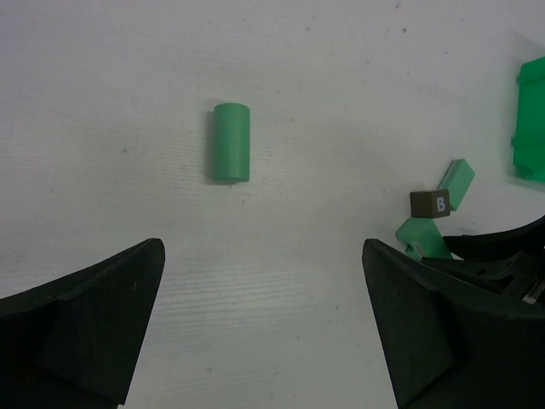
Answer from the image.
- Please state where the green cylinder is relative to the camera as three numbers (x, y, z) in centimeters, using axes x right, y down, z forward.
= (-3.5, -6.9, 25.4)
